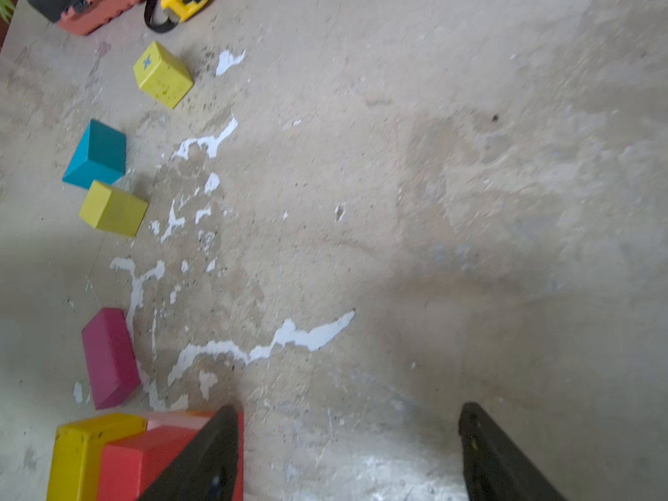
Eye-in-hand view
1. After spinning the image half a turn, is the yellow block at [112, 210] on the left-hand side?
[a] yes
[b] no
[b] no
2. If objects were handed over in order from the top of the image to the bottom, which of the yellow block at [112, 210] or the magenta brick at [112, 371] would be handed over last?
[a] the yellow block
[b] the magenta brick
[b] the magenta brick
